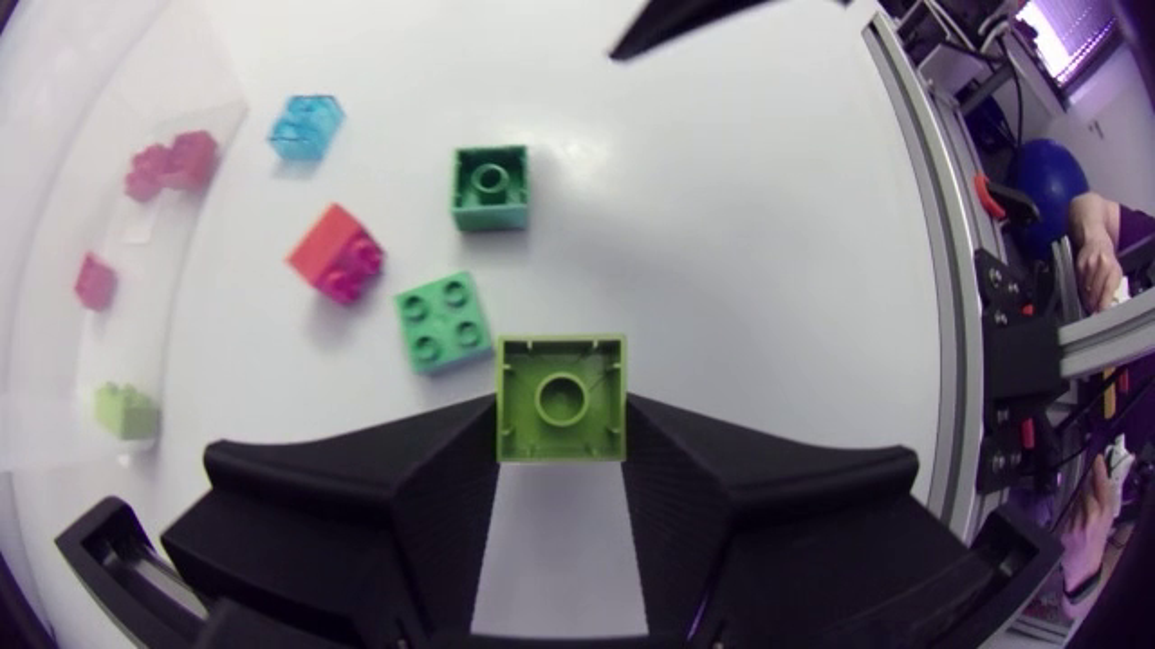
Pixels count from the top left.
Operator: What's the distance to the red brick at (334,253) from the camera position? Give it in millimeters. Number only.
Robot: 138
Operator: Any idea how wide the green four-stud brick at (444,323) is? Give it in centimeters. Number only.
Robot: 3.2
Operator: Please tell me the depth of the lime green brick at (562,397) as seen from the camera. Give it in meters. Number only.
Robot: 0.096
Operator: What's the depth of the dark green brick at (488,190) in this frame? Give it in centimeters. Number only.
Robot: 16.1
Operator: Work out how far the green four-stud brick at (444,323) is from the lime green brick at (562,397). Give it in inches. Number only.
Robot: 2.7
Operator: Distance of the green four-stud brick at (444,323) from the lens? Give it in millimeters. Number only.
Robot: 147
